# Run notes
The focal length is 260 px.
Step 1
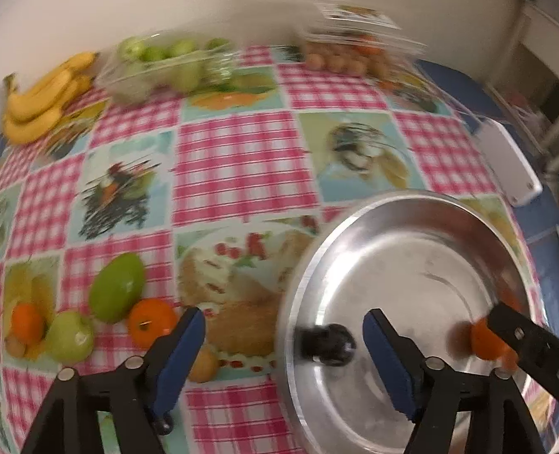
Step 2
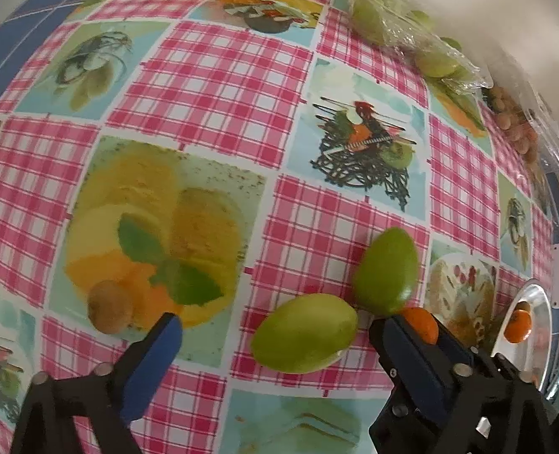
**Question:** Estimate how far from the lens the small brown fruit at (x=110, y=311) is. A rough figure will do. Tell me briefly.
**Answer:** Approximately 10 cm.

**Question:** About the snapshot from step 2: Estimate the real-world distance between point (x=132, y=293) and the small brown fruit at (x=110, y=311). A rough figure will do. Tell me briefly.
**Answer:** Approximately 2 cm.

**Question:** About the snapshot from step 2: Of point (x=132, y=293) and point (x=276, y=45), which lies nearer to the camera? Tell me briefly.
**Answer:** Point (x=132, y=293), it seems.

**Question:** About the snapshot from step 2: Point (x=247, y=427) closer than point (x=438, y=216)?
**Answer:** Yep

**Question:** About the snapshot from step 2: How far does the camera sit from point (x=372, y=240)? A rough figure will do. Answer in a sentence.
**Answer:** That's 16 cm.

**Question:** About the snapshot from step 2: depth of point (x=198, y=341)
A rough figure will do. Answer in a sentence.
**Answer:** I'd estimate 12 cm.

